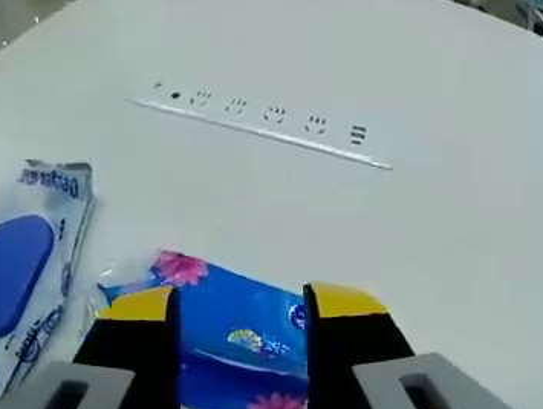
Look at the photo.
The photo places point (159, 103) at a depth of 0.37 meters.
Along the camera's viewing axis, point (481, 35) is 0.54 meters out.
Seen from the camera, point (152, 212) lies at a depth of 0.28 meters.
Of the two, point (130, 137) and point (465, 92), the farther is point (465, 92).
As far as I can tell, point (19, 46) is 0.51 meters from the camera.
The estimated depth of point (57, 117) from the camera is 0.36 meters.
